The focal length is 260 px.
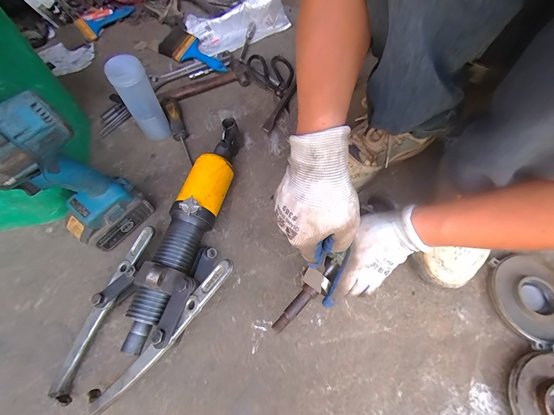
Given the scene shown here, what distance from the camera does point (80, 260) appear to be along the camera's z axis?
0.446 meters

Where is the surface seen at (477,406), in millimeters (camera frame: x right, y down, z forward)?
(277, 276, 364)

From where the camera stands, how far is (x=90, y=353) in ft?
1.273

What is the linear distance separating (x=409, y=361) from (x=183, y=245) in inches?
14.71

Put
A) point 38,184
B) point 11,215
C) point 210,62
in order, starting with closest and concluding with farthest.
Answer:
point 38,184, point 11,215, point 210,62

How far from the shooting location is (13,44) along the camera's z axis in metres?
0.403

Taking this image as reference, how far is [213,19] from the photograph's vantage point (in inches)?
25.38

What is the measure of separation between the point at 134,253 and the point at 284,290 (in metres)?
0.246

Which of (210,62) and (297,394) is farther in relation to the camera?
(210,62)

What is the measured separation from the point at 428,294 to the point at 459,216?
19.1 centimetres

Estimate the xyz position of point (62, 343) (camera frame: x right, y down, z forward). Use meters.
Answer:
(-0.322, 0.204, 0.395)

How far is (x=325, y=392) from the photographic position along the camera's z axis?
0.370 m

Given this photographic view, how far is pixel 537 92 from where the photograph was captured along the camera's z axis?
183mm

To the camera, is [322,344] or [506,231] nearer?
[506,231]

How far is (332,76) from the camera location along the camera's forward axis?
249 mm

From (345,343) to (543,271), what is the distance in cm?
34.5

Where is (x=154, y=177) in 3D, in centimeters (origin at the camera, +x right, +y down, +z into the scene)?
(-24.0, -5.8, 51.4)

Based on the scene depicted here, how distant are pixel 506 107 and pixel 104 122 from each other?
2.196ft

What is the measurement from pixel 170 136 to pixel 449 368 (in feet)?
2.088

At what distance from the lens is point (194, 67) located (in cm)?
62.6

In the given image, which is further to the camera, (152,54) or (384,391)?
(152,54)

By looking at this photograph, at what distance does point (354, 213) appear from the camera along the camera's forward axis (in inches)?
10.34

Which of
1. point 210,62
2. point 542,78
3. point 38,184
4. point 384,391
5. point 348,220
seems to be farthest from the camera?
point 210,62
